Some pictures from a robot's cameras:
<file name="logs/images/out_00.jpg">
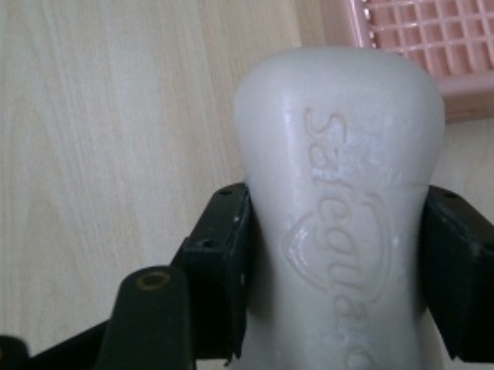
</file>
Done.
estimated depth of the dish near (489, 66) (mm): 134
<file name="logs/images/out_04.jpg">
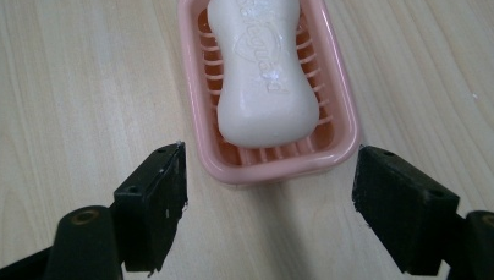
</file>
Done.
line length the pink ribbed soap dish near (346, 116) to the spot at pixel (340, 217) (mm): 62
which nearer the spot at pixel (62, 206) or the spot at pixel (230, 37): spot at pixel (230, 37)
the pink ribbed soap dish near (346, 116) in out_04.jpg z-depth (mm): 137
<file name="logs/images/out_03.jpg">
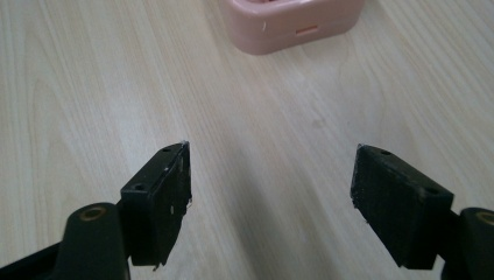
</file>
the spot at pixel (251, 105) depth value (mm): 150
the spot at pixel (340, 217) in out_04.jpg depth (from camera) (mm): 158
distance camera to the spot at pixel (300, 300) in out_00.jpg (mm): 68
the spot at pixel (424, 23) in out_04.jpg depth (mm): 184
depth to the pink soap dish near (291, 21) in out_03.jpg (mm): 138
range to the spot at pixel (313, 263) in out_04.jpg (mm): 153
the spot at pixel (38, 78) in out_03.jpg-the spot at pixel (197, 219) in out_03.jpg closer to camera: spot at pixel (197, 219) in out_03.jpg
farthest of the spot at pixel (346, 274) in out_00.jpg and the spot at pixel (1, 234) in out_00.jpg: spot at pixel (1, 234) in out_00.jpg
